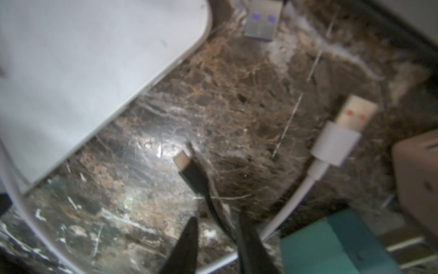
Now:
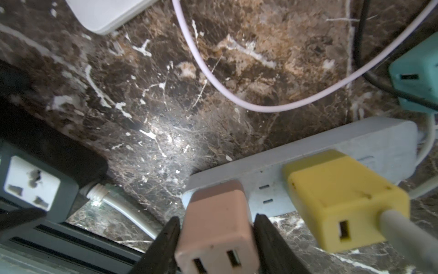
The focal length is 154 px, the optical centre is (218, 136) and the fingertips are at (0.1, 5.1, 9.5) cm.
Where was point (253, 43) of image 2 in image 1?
[127, 214]
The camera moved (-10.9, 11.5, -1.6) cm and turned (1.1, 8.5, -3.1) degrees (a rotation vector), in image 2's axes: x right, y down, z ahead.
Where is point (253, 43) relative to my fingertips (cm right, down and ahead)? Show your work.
Same point in image 1: (127, 214)
Lens distortion: small
With the camera's turn undone = (127, 214) rotated by (-1.1, -8.5, 3.1) degrees = (87, 220)
Shift in y = 220 - 43 = 177 px
Pixels from centre = 220 - 136 = 84 px
Depth = (focal length * move down - pixels from centre * move ahead) / shift = (154 * 11.5 - 84 * (-1.6)) / 177 = (1771 - (-134.4)) / 177 = 1905.4 / 177 = 10.8 cm
Right of the camera: about 2.4 cm
Down from the camera: about -6.1 cm
From the fingertips = (right, down, depth) - fingertips = (2.4, -6.1, 10.8) - (0.1, 5.1, 9.5) = (2.3, -11.2, 1.3) cm
Between the fingers? no
